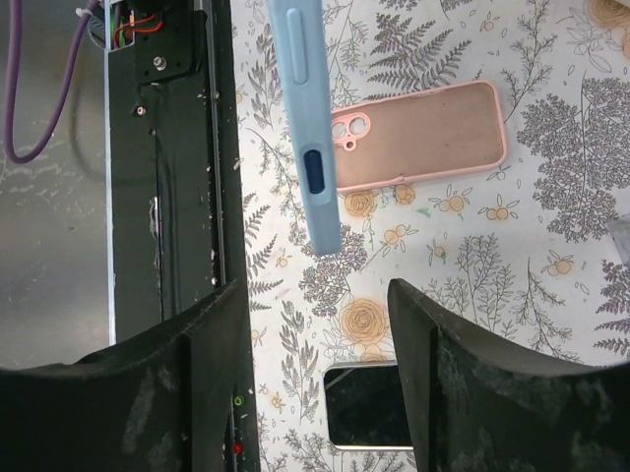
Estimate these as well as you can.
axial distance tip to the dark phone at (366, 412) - 1.5 cm
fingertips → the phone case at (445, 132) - 23.7 cm
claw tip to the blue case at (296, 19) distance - 9.4 cm
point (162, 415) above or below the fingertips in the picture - below
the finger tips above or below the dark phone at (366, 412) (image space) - above
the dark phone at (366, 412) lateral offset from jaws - 4.2 cm right
